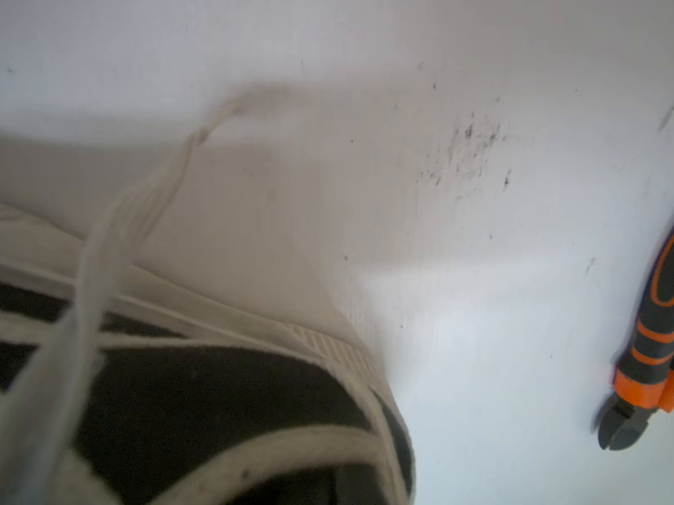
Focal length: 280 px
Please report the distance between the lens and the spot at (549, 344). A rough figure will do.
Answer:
It's roughly 17 centimetres from the lens.
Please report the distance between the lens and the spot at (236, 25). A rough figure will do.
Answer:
It's roughly 9 centimetres from the lens.
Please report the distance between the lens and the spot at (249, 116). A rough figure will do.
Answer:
It's roughly 10 centimetres from the lens.
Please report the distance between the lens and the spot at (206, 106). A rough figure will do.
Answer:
It's roughly 10 centimetres from the lens.
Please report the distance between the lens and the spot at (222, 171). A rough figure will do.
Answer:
It's roughly 10 centimetres from the lens.
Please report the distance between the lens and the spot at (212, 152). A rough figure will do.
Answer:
It's roughly 10 centimetres from the lens.
